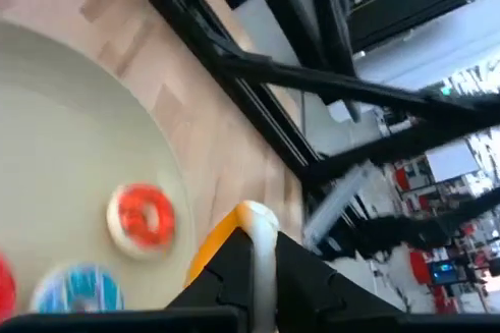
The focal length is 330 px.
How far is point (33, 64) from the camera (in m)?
0.181
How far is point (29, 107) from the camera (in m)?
0.174
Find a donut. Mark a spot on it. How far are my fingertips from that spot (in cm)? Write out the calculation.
Where the fingertips would meet: pixel (264, 244), depth ≈ 11.0 cm
Donut: pixel (140, 208), depth ≈ 20.7 cm
Ahead = object depth - fingertip depth = 20.7 - 11.0 = 9.7 cm
Right of the fingertips ≈ -6.9 cm
Down from the fingertips ≈ -0.6 cm
Distance = √(ahead² + right² + down²) = √(9.7² + (-6.9)² + (-0.6)²) = 11.9 cm
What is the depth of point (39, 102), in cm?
17.9
